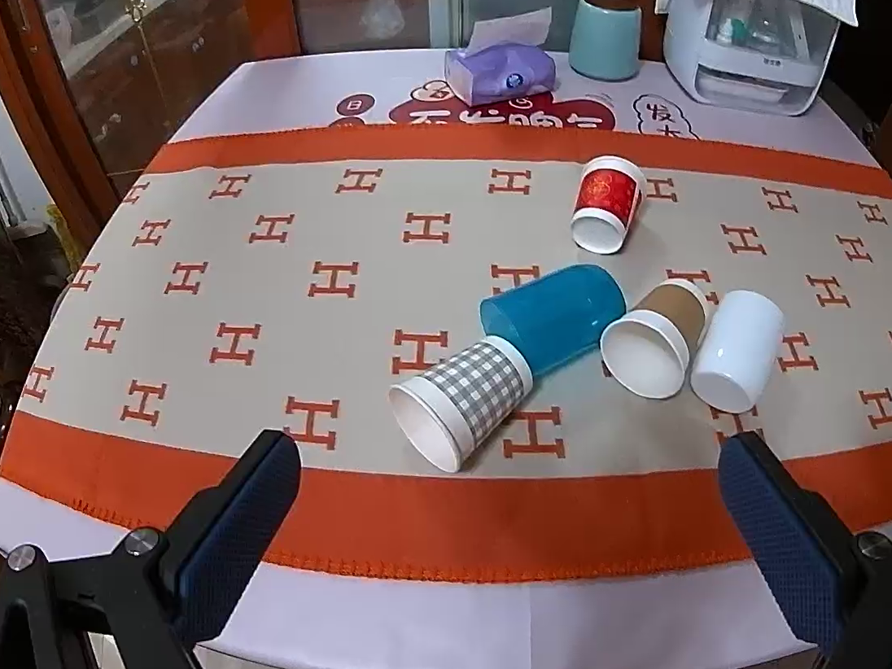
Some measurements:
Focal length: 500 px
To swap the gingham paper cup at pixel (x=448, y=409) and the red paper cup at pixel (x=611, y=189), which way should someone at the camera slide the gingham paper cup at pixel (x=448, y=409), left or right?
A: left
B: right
B
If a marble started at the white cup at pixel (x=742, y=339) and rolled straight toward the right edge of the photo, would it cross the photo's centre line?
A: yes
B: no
B
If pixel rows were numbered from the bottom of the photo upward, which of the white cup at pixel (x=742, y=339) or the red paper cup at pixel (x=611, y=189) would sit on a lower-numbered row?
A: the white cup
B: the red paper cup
A
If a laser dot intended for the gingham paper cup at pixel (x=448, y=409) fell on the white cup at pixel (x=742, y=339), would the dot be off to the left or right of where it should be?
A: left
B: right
B
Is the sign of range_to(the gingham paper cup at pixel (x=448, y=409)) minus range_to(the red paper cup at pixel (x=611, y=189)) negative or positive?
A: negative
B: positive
A
